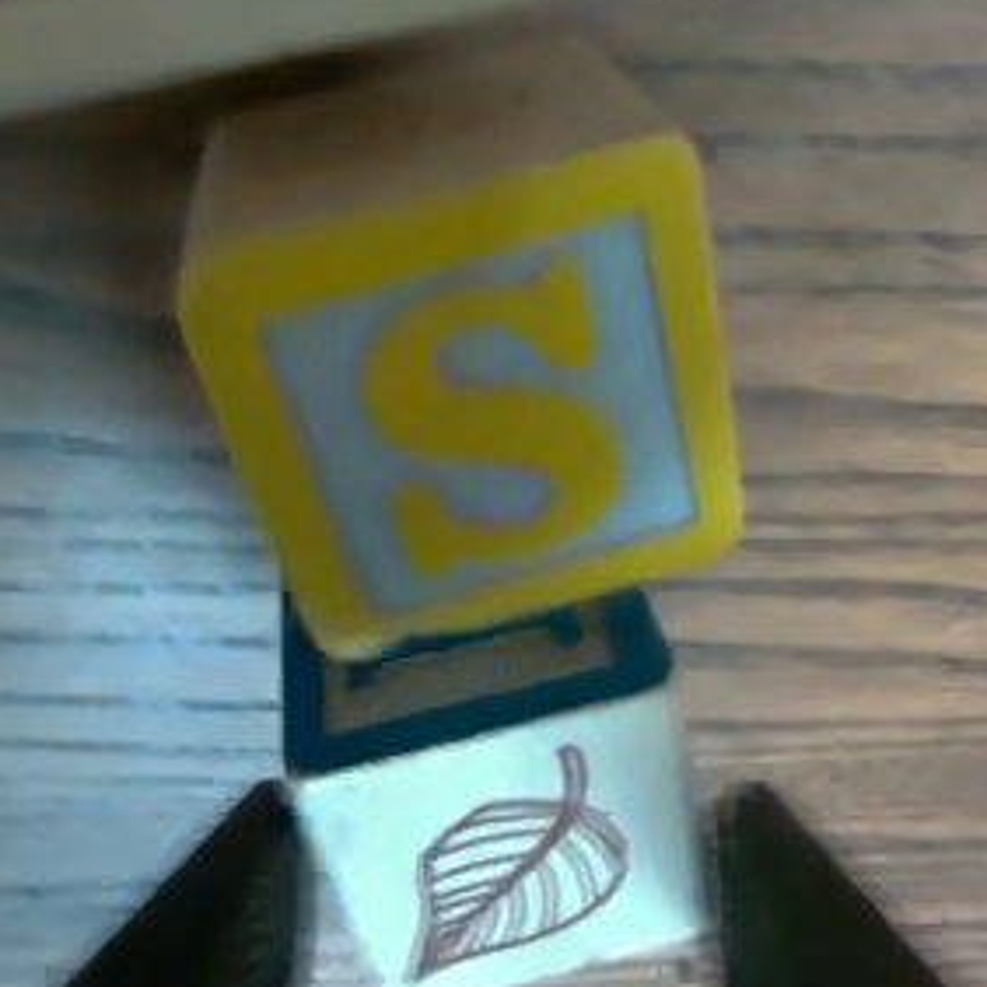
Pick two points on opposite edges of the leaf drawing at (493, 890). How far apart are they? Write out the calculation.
Physical size ≈ 1.9 cm
Edge pixels: (418, 944), (603, 812)
Apparent size = √((603 − 418)² + (944 − 812)²) = 227 px
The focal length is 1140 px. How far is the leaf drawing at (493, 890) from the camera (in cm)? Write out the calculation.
Distance = focal length × physical size ÷ apparent size = 1140 × 1.9 ÷ 227 = 9.5 cm
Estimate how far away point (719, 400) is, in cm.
6.9
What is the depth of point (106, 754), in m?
0.116
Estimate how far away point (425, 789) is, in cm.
8.4
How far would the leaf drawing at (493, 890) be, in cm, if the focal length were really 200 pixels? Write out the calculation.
Distance = focal length × physical size ÷ apparent size = 200 × 1.9 ÷ 227 = 1.7 cm
